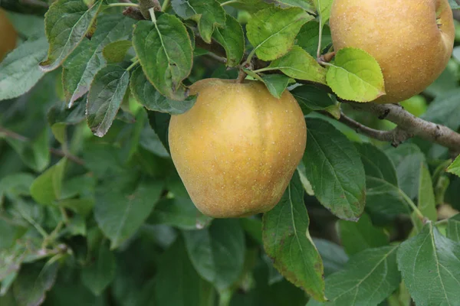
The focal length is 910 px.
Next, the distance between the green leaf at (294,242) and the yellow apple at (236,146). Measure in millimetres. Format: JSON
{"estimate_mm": 107}
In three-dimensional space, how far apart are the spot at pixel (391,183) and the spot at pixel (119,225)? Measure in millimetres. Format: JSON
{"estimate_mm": 201}
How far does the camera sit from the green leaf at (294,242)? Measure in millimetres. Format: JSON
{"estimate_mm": 542}
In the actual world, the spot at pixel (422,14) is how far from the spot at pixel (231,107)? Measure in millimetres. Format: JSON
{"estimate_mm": 109}
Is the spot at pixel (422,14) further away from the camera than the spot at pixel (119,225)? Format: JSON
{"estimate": false}
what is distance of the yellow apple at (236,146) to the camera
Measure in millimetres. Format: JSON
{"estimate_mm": 459}
